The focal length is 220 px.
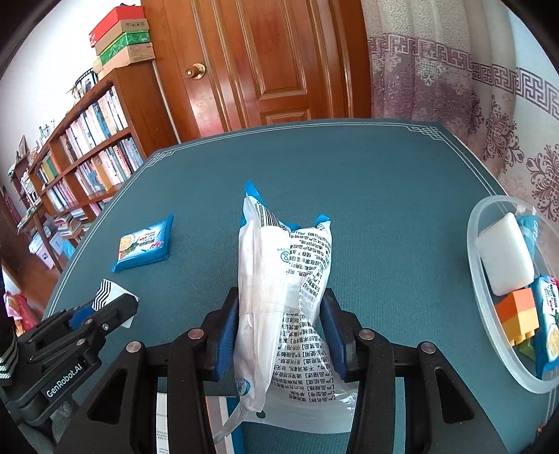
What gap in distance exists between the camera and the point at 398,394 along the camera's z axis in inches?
3.92

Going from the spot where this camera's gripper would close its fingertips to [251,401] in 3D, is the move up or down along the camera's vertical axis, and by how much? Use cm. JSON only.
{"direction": "down", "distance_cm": 3.6}

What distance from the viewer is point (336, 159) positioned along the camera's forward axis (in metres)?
0.298

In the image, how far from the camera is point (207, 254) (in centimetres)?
22.0

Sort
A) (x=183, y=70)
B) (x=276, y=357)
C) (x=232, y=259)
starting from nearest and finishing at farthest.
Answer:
(x=276, y=357) < (x=232, y=259) < (x=183, y=70)

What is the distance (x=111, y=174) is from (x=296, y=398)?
122.6 centimetres

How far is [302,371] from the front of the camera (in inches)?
3.16

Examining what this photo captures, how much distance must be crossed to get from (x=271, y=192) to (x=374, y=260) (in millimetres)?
154

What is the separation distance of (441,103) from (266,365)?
22.13 inches

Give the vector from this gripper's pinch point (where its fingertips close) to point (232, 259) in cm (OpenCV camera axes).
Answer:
(-4.9, -1.4, 8.1)

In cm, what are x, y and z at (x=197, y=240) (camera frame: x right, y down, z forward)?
(-9.7, 0.4, 23.9)

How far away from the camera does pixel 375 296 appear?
156mm

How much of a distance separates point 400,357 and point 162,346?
0.097 m

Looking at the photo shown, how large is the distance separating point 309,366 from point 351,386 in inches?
0.90

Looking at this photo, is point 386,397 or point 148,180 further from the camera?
point 148,180

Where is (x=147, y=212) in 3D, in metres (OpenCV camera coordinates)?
(-0.218, -0.039, 0.304)

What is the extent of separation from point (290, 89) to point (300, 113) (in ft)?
0.348

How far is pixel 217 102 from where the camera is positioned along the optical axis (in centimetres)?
71.3

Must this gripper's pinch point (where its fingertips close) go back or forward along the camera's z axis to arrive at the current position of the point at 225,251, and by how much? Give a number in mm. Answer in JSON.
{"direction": "forward", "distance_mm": 89}

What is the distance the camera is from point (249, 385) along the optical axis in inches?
3.04

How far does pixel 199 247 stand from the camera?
22.9cm

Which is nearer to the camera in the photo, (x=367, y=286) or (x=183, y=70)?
(x=367, y=286)

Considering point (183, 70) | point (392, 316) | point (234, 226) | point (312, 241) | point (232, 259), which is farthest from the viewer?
point (183, 70)

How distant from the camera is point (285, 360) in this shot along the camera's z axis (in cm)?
8.4

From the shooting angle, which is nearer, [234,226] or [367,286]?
[367,286]

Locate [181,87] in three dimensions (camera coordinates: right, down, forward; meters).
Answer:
(-0.411, -0.621, 0.662)

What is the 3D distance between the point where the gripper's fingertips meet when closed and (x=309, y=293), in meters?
0.036
